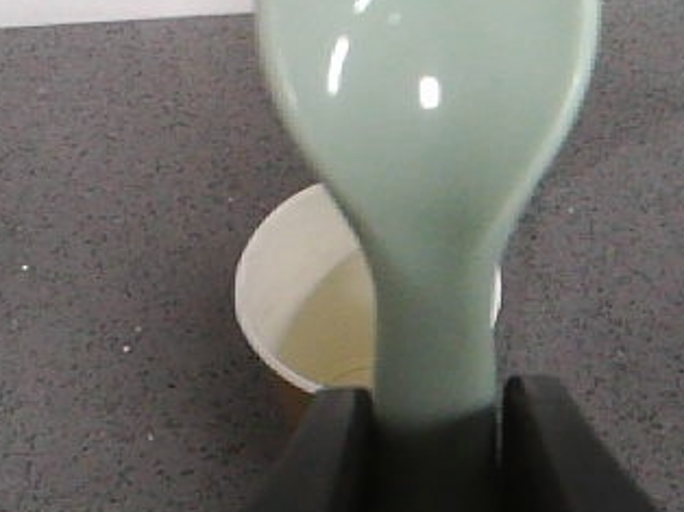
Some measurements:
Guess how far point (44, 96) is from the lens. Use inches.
22.0 in

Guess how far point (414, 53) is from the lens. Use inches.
4.9 in

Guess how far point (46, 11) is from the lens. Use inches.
23.2 in

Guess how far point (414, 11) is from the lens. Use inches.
4.9 in

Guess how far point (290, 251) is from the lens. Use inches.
15.1 in

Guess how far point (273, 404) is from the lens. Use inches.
18.3 in

